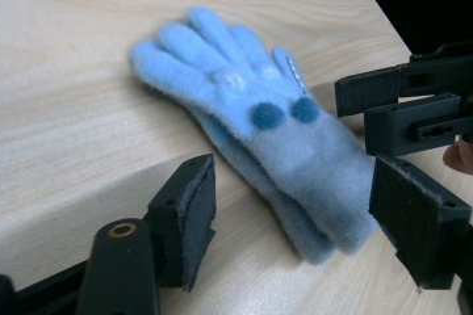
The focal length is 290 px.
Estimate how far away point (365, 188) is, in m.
0.128
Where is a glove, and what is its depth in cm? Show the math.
Position in the image: (297, 154)
Opposite edges: (176, 24), (368, 234)
Apparent span = sqrt((368 - 176)^2 + (234 - 24)^2) = 285 px
Physical span: about 12.6 cm
Distance = focal length * physical span / apparent span = 290 * 12.6 / 285 = 12.8 cm
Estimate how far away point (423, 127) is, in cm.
12.5
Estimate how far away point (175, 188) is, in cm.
7.2
